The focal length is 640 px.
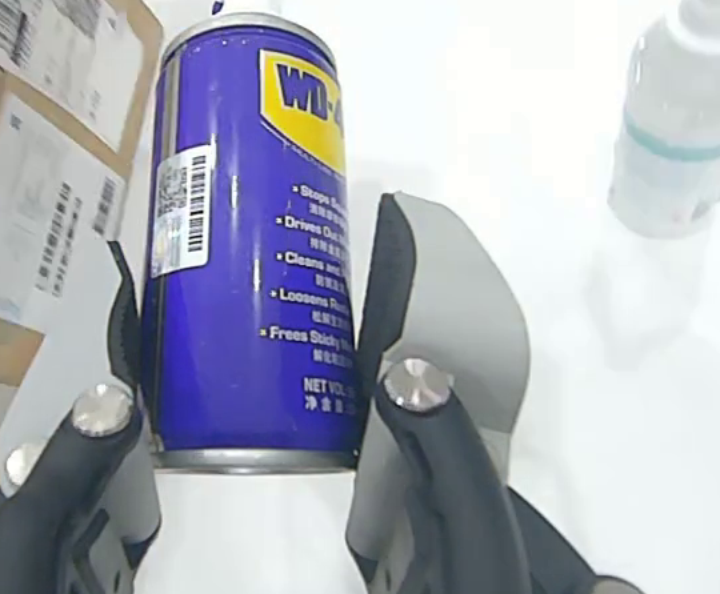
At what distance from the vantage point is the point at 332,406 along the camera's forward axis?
0.103 meters

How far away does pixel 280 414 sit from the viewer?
0.326ft

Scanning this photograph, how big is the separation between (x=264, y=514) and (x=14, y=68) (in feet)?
0.770

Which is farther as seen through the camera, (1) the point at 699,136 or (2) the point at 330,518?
(2) the point at 330,518

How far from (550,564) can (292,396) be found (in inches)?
1.58

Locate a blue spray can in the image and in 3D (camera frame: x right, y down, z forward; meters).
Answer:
(251, 207), at (-0.018, -0.014, 0.108)

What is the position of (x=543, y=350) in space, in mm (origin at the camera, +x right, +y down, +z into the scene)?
(73, 23, 276)

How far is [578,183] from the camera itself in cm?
28.7

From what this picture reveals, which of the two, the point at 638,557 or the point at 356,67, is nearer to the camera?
the point at 638,557

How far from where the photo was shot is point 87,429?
81 mm

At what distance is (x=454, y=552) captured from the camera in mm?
73

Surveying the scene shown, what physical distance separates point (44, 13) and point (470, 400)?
305 mm

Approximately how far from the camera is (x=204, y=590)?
294mm

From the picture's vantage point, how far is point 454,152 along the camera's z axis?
30.7 cm

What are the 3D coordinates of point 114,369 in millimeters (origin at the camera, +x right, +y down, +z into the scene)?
(-36, 12, 95)

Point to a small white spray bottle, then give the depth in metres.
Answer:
[691,103], 0.190 metres

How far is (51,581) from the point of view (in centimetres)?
6.6

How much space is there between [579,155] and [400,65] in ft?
0.329

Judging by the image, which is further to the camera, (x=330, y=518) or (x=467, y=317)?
(x=330, y=518)
